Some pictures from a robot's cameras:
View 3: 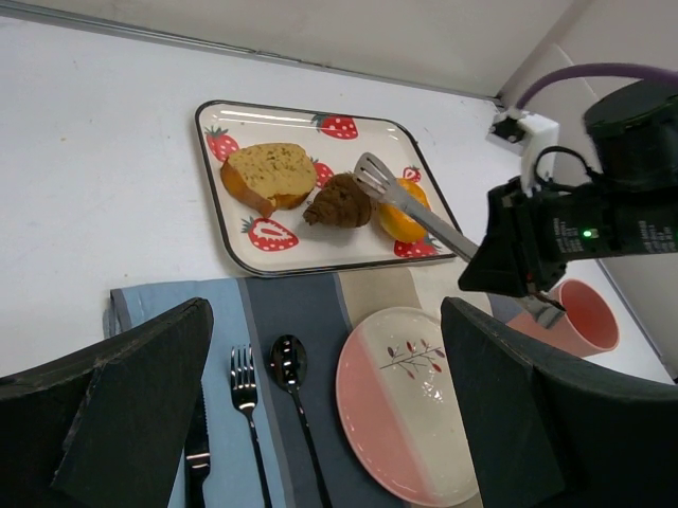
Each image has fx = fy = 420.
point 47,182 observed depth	16 in.
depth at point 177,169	19 in.
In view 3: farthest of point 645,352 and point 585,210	Point 645,352.
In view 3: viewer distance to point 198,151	20 in.
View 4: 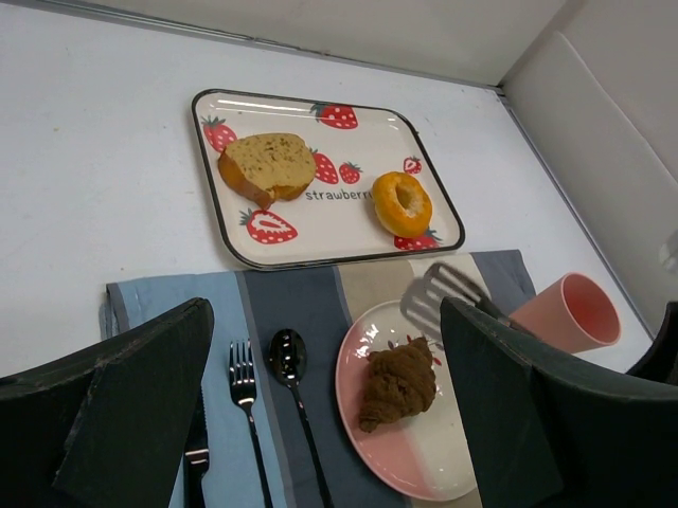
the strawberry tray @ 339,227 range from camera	21 in.
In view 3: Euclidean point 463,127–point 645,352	20 in.
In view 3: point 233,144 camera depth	21 in.
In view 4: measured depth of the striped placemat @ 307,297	18 in.
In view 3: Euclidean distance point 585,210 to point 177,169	16 in.
